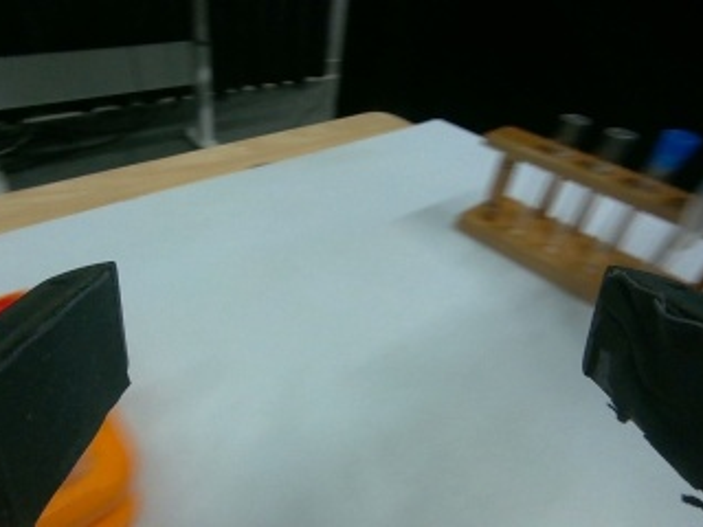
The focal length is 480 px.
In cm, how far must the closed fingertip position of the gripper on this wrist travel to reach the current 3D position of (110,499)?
12.3

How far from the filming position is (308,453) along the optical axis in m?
0.230

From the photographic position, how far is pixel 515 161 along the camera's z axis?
356 mm

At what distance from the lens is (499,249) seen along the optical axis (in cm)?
39.1

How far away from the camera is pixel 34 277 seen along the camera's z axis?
295 millimetres

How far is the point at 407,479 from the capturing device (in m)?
0.227

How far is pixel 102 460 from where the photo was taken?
0.536 ft

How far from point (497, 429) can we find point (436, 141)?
380 mm

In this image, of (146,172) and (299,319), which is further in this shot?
(146,172)

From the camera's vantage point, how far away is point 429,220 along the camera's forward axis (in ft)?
1.379

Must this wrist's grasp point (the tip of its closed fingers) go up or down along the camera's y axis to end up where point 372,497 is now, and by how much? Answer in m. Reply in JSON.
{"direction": "down", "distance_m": 0.099}

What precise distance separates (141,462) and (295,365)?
3.70 inches

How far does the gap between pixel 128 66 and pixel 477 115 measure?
116.4 cm

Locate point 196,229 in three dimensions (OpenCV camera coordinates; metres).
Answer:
(-0.121, -0.027, 0.363)

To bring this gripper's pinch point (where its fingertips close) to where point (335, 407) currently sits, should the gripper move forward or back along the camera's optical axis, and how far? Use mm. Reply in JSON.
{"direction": "forward", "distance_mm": 139}

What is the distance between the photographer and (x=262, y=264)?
341 millimetres

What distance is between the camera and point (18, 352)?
5.8cm

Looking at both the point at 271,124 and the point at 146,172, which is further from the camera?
the point at 271,124

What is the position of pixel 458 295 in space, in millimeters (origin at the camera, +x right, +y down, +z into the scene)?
(74, 22, 344)

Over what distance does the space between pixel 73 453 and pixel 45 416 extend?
0.034 ft

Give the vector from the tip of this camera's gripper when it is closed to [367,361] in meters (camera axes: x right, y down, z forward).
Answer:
(0.009, 0.050, 0.169)

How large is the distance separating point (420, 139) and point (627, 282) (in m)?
0.506

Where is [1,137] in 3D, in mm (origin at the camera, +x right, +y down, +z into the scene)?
(-1306, -472, 1659)

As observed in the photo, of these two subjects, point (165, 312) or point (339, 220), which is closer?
point (165, 312)

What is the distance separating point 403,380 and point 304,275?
0.106 m

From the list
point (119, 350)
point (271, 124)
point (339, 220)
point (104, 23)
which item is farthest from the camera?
point (271, 124)

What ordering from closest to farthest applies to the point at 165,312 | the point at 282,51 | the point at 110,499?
the point at 110,499 < the point at 165,312 < the point at 282,51
